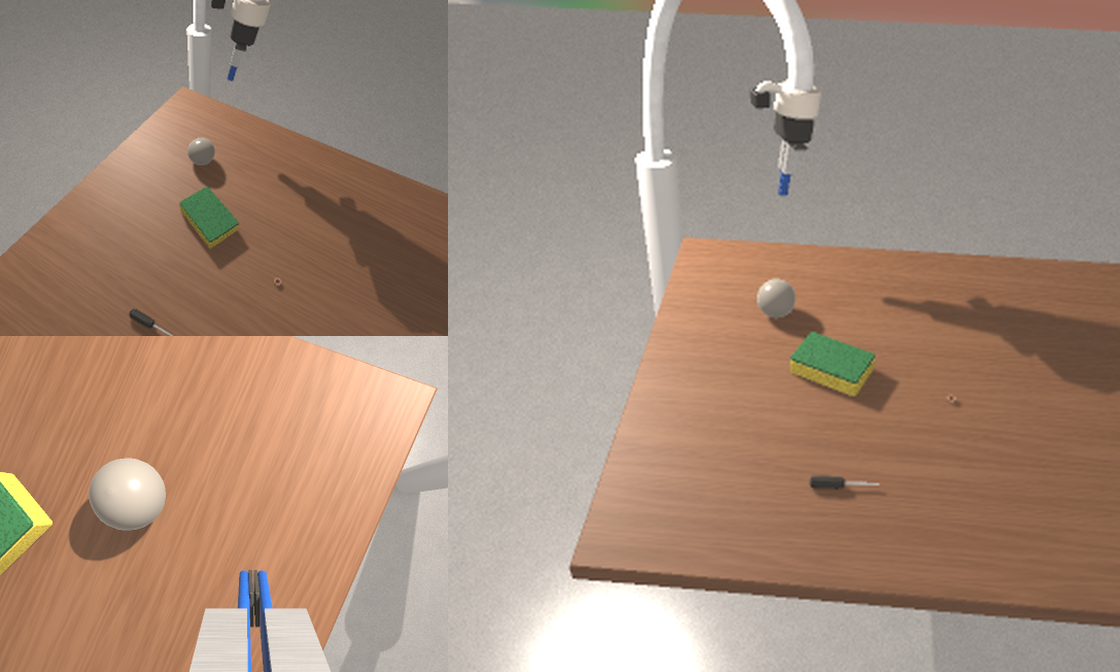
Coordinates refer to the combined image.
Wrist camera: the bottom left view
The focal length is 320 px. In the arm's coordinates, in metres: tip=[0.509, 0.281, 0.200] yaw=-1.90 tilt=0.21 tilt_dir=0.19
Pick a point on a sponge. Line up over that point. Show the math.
Sponge: pixel (5, 523)
Spot straight below the gripper: (266, 547)
Error right in the image: about -0.252 m
Error up in the image: about 0.024 m
Image right, in the arm's axes = (cos(yaw), sin(yaw)) = (cos(-1.90), sin(-1.90)) = (-0.323, -0.946)
Image up, in the arm's axes = (-sin(yaw), cos(yaw)) = (0.946, -0.323)
Move = error right * image right + error up * image up = -0.252 * (-0.323, -0.946) + 0.024 * (0.946, -0.323) = (0.104, 0.231) m
New position = tip + move = (0.509, 0.281) + (0.104, 0.231) = (0.613, 0.512) m
Distance to move = sqrt(0.104^2 + 0.231^2) = 0.253 m
Lined up to begin with (within 0.02 m)? 0.253 >= 0.02, so no
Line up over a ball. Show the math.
Ball: pixel (127, 494)
Spot straight below the gripper: (266, 547)
Error right in the image: about -0.112 m
Error up in the image: about 0.050 m
Image right, in the arm's axes = (cos(yaw), sin(yaw)) = (cos(-1.90), sin(-1.90)) = (-0.323, -0.946)
Image up, in the arm's axes = (-sin(yaw), cos(yaw)) = (0.946, -0.323)
Move = error right * image right + error up * image up = -0.112 * (-0.323, -0.946) + 0.050 * (0.946, -0.323) = (0.083, 0.090) m
New position = tip + move = (0.509, 0.281) + (0.083, 0.090) = (0.592, 0.371) m
Distance to move = sqrt(0.083^2 + 0.090^2) = 0.122 m
Lined up to begin with (within 0.02 m)? 0.122 >= 0.02, so no
